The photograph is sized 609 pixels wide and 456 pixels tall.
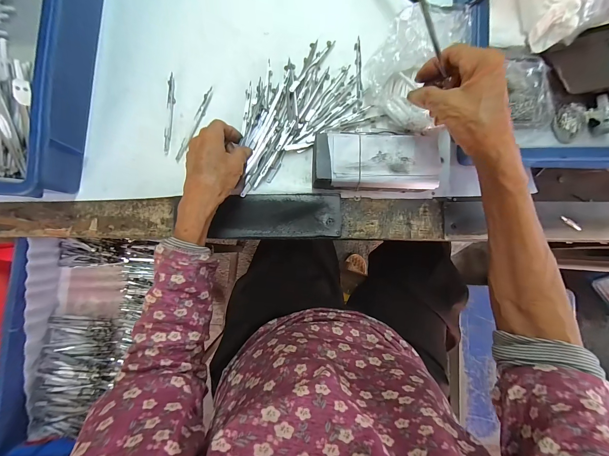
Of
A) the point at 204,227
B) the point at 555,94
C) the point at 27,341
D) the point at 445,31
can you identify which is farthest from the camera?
the point at 27,341

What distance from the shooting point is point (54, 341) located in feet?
1.637

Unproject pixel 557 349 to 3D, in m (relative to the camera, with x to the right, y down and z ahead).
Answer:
(0.226, 0.108, 0.232)

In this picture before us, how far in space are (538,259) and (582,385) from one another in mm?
102

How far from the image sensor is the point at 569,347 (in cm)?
22.7

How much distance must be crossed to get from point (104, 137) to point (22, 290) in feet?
1.069

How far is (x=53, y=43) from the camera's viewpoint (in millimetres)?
289

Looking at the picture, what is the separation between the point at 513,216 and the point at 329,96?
0.263 m

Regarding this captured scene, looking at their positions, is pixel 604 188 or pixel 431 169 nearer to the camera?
pixel 431 169

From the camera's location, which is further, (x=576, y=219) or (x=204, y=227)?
(x=576, y=219)

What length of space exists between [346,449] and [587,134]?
488mm

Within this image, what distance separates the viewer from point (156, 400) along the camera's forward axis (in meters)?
0.229

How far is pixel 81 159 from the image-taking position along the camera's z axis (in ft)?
1.126

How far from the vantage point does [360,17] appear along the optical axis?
38.1cm

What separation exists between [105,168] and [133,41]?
7.05 inches

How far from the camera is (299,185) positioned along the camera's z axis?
1.139 ft

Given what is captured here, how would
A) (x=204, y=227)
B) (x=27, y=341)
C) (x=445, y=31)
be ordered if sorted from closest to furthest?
(x=204, y=227) < (x=445, y=31) < (x=27, y=341)

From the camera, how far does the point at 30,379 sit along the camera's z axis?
46.4 cm

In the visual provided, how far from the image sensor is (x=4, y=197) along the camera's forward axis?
33.9 cm

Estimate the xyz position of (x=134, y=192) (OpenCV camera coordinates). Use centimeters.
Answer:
(-22.3, -4.6, 34.1)

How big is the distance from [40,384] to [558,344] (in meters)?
0.776

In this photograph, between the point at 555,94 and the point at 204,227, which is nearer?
the point at 204,227

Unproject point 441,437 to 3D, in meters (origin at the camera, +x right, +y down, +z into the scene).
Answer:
(0.106, 0.162, 0.200)
